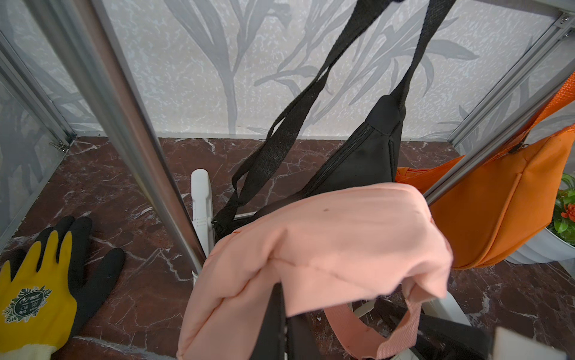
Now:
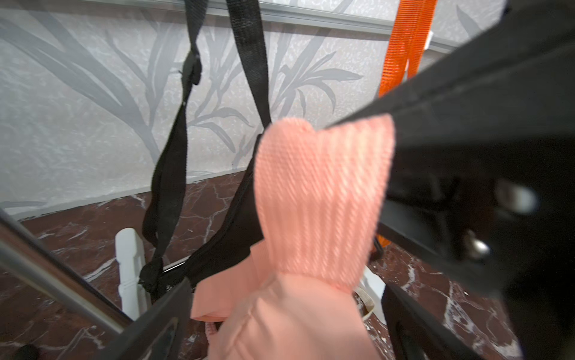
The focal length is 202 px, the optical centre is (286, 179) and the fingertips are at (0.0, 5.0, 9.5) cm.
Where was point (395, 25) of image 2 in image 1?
out of view
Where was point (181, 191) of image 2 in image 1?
[288, 146]
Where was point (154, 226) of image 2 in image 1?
[244, 173]
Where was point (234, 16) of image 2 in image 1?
out of view
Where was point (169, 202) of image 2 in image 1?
[271, 153]
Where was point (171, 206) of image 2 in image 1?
[272, 158]
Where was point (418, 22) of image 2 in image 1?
out of view
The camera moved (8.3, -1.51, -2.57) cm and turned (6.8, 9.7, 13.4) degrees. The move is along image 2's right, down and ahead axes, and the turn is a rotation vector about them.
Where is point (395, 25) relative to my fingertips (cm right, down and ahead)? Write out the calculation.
Match in image 1: out of view, so can't triangulate
Depth by eye ≈ 22.0 cm
Right of the camera ≈ 12.0 cm
Down from the camera ≈ -15.7 cm
Offset = (right, down, depth) − fingertips = (12.0, -15.7, 22.0) − (0.0, 5.0, 9.5) = (12.0, -20.7, 12.5) cm
If I closed now, would that point be between the fingertips? no
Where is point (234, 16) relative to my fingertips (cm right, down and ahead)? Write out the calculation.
Match in image 1: out of view, so can't triangulate
Depth by eye ≈ 14.9 cm
Right of the camera ≈ -3.8 cm
Down from the camera ≈ -11.3 cm
Offset = (right, down, depth) − fingertips = (-3.8, -11.3, 14.9) − (0.0, 5.0, 9.5) = (-3.8, -16.3, 5.4) cm
If I closed now, would that point be between the fingertips? no
